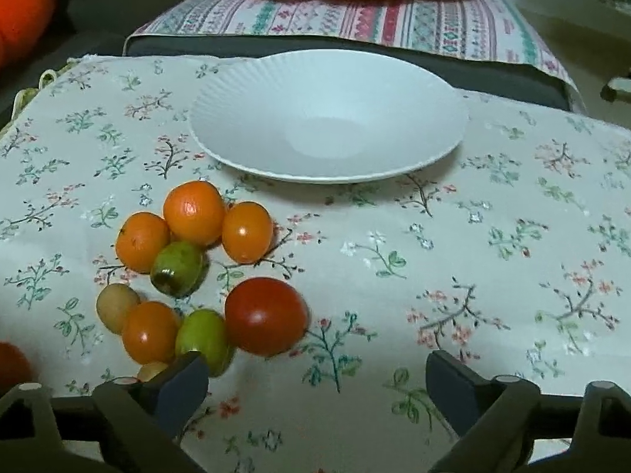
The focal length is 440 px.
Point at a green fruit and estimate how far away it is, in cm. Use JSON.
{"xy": [203, 333], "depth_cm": 20.5}
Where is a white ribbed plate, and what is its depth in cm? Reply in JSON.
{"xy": [298, 115], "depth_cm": 36.3}
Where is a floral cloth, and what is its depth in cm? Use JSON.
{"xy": [569, 250], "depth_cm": 26.5}
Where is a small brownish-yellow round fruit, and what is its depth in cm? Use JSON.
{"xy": [115, 301], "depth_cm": 22.2}
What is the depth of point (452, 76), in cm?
43.0
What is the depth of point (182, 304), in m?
0.243
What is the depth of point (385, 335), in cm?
22.4
